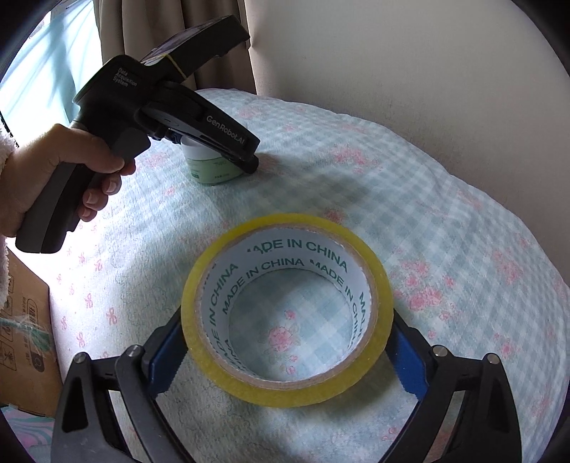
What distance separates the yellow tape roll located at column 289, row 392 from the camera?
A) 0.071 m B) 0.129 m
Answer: A
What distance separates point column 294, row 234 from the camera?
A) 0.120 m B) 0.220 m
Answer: A
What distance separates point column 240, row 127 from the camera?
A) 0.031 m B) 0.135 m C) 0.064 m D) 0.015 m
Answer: B
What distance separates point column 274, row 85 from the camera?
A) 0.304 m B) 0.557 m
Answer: B
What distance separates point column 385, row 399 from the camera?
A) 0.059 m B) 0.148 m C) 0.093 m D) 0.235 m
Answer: C
